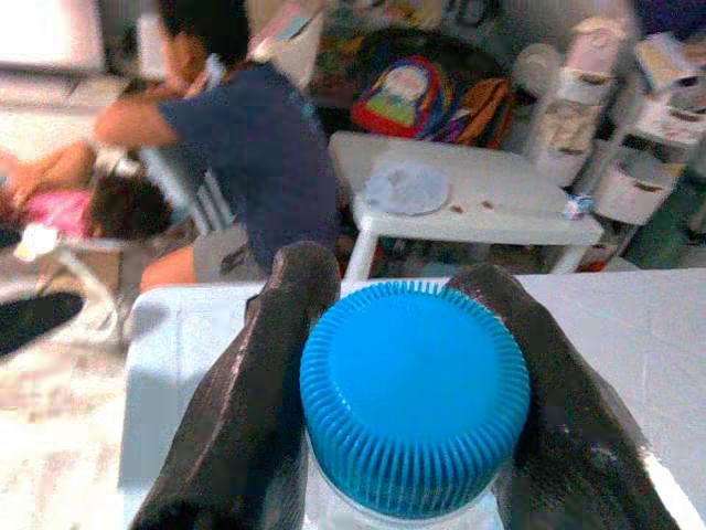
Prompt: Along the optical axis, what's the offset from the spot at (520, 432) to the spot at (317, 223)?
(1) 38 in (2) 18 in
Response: (1)

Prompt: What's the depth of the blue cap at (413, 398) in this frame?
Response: 2 in.

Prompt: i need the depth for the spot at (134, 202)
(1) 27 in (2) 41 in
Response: (2)

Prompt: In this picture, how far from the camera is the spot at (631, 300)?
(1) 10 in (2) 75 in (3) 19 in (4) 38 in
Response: (3)

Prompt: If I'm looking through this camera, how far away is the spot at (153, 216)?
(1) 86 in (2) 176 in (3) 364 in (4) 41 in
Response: (4)

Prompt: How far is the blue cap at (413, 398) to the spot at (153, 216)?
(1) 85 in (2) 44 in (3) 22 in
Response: (2)

